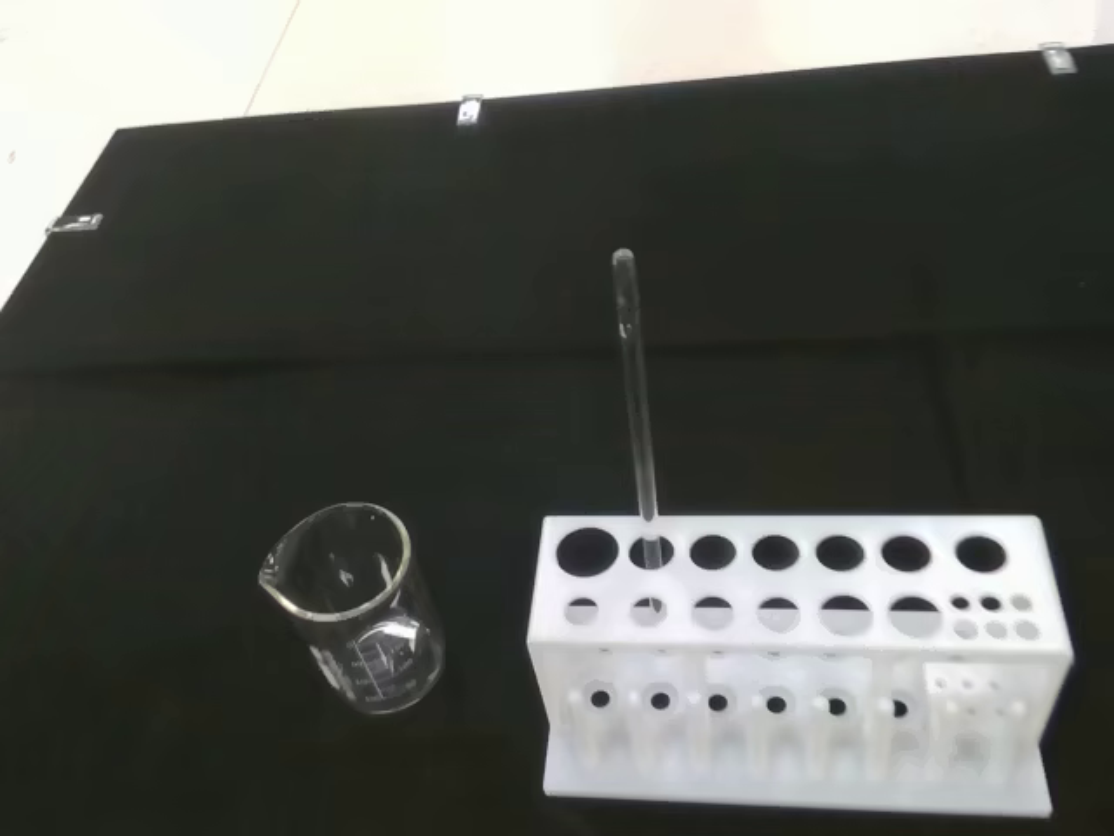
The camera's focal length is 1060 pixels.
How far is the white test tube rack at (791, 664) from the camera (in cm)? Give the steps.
Physical span ≈ 22.6 cm
Edge pixels: (531, 659), (1069, 666)
Span in pixels = √((1069 − 531)² + (666 − 659)²) = 538 px
Distance = focal length × physical span ÷ span in pixels = 1060 × 22.6 ÷ 538 = 44.5 cm
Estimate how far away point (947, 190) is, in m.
0.793
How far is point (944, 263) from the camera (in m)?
0.739
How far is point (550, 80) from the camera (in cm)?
98.9
